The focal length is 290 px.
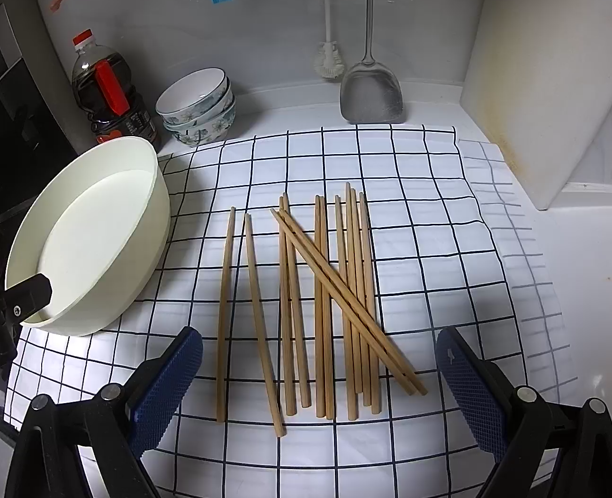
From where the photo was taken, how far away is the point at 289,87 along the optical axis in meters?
0.45

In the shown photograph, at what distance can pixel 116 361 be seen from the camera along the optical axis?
254 millimetres

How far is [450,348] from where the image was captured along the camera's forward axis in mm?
93

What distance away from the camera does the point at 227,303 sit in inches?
11.19

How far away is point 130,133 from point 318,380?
443 millimetres

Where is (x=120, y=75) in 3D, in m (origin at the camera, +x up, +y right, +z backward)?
(0.264, -0.287, -0.319)

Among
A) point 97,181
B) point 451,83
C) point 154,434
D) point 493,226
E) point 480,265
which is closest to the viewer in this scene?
point 154,434

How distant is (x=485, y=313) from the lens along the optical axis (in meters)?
0.25

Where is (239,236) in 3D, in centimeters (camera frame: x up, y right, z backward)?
(1.4, -7.6, -32.8)

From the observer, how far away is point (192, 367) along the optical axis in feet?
0.33

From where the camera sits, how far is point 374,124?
0.38 metres

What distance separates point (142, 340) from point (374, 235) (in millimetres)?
277

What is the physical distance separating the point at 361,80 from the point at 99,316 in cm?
44.2

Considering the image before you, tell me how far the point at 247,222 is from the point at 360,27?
0.35 meters

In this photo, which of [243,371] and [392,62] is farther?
[392,62]

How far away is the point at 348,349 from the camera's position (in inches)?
9.66

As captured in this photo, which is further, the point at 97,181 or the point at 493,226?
the point at 97,181

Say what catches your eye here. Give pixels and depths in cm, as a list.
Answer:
- cream basin (91, 236): 32.8 cm
- checked cloth (413, 265): 28.6 cm
